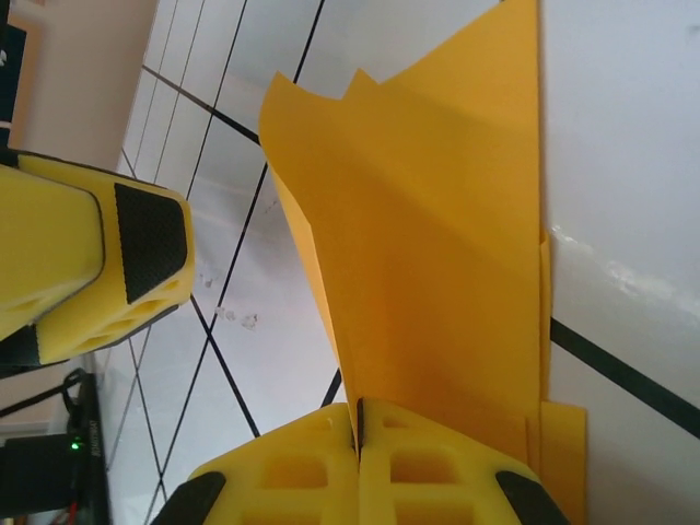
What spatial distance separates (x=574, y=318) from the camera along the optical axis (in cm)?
8.3

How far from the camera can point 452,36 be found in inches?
4.62

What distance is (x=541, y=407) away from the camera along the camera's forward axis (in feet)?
0.276

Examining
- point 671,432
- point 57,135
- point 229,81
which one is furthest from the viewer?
point 57,135

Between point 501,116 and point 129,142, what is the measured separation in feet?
1.634

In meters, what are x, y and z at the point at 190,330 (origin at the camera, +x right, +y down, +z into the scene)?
(-0.091, 0.037, 0.247)

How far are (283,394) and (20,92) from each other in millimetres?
537

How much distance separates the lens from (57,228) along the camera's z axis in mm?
74

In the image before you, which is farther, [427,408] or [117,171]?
[117,171]

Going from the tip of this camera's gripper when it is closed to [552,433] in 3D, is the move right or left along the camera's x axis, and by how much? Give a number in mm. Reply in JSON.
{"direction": "right", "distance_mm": 37}

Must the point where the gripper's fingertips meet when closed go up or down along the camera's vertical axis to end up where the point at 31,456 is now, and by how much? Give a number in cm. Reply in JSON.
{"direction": "down", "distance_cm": 12.2}

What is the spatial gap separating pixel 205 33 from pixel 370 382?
0.303m

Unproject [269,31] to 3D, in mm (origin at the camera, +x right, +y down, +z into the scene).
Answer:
(-41, -120, 219)

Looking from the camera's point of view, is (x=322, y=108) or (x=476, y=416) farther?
(x=322, y=108)

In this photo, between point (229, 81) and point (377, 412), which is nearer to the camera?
point (377, 412)

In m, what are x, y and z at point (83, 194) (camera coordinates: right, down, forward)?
(-0.048, -0.013, 0.078)

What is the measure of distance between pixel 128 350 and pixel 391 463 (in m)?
0.350

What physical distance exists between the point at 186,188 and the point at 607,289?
0.271m

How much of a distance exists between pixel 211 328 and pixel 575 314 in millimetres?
183

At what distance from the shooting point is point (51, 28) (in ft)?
1.556

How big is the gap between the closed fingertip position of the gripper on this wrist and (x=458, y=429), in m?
0.023

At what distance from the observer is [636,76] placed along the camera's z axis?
0.080 m

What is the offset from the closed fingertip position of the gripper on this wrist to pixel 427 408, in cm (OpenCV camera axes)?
(1.7, 0.0, 1.1)

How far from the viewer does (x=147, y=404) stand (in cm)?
29.5

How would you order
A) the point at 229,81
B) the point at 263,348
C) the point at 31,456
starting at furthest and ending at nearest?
the point at 31,456
the point at 229,81
the point at 263,348

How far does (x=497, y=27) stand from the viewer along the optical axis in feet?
0.345

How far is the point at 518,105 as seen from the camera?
0.097m
